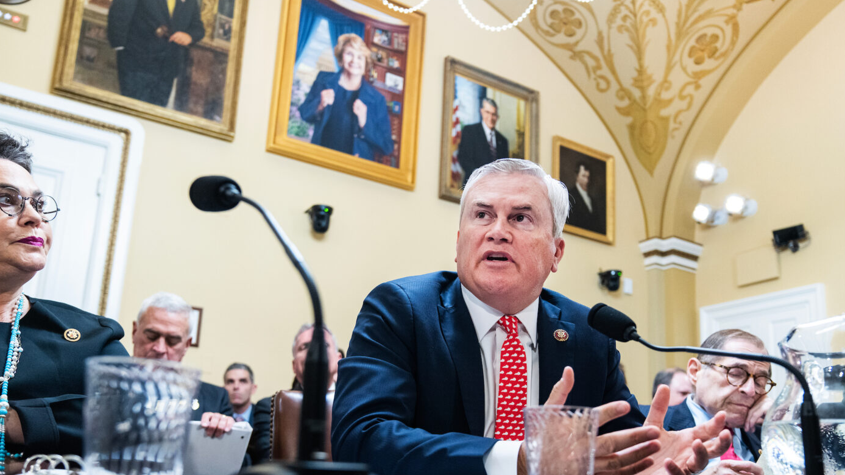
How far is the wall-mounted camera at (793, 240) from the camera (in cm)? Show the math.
Endpoints: (772, 238), (809, 238)
True size ~ 32.1 cm
Apparent size = 809 - 772 = 37 px
Focal length ~ 680 px
Depth = focal length * true size / apparent size = 680 * 32.1 / 37 = 589.9 cm
